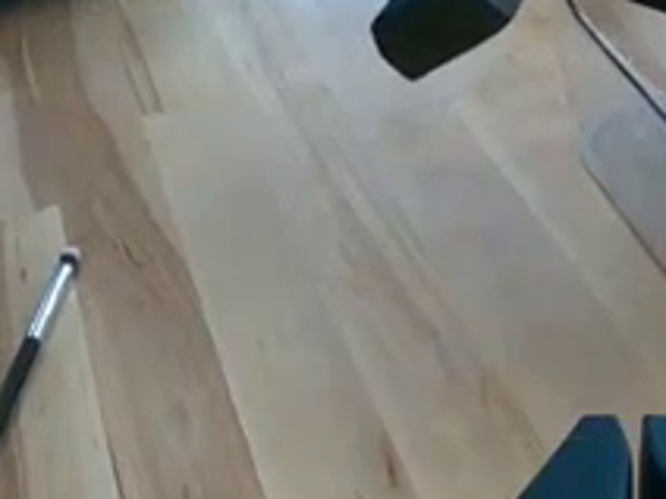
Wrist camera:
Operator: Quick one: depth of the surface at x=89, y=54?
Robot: 57.5 cm
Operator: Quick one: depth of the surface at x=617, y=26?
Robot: 50.0 cm
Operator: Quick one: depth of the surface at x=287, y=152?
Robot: 47.5 cm
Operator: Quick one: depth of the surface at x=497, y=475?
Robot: 31.9 cm
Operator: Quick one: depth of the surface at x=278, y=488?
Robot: 33.6 cm
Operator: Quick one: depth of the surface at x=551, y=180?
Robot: 42.1 cm
